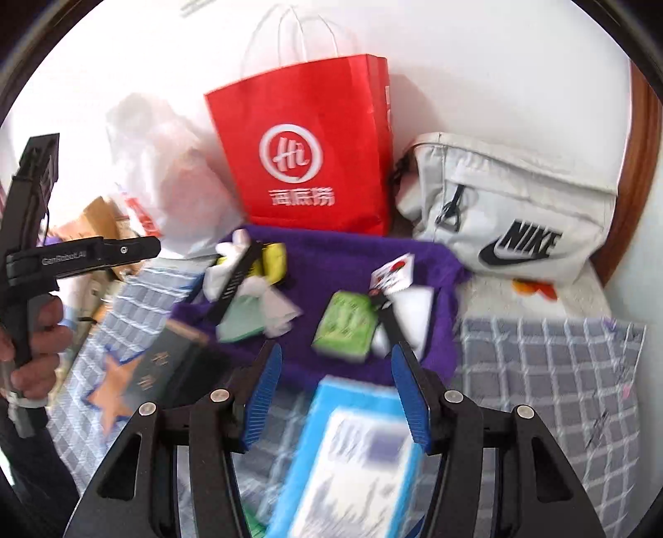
- How wide do my fingers need to spread to hold the green wipes packet at 344,335? Answer in a sentence.
- The green wipes packet at 344,335 measures 58mm across.
- Kindly provide the distance between the green wipes packet at 344,335 and the purple towel at 325,262. Answer in a sentence.
- A string stretched from the green wipes packet at 344,335 to the purple towel at 325,262 would measure 139mm.
- Which of the green wipes packet at 344,335 or the purple towel is the shorter distance from the camera? Answer in a sentence.
- In the depth comparison of the green wipes packet at 344,335 and the purple towel, the closer one is the green wipes packet.
